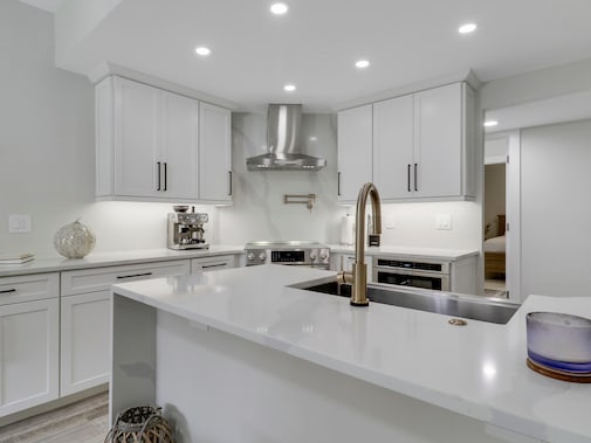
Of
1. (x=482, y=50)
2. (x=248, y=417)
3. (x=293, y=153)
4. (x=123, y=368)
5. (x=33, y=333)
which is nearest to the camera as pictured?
(x=248, y=417)

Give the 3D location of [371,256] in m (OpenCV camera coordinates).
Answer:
(0.68, 0.32, 3.24)

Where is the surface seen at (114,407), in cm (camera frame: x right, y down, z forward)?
(-81, 83, 151)

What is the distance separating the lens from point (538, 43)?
8.56 feet

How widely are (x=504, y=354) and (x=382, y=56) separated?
8.17 feet

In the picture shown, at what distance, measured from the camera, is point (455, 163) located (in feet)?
10.1

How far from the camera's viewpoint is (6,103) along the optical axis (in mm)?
2473

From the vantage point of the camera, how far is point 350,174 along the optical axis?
3.72m

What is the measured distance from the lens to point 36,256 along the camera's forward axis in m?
2.60

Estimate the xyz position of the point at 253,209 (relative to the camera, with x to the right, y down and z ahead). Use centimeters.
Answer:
(-49, -13, 401)

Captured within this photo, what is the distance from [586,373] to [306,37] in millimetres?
2359

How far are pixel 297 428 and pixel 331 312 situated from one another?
41cm

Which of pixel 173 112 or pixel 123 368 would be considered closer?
pixel 123 368

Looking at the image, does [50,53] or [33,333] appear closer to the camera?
[33,333]

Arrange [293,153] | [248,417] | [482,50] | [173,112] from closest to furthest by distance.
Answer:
1. [248,417]
2. [482,50]
3. [173,112]
4. [293,153]

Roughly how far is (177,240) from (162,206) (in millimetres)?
412

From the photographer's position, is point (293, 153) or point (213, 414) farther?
point (293, 153)

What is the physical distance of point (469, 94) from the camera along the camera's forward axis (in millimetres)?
3162

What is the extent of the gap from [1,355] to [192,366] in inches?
55.1

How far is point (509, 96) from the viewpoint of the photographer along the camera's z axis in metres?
3.19

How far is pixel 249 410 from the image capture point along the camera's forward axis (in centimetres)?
128

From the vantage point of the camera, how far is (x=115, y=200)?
280 cm

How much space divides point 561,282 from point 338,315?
459cm
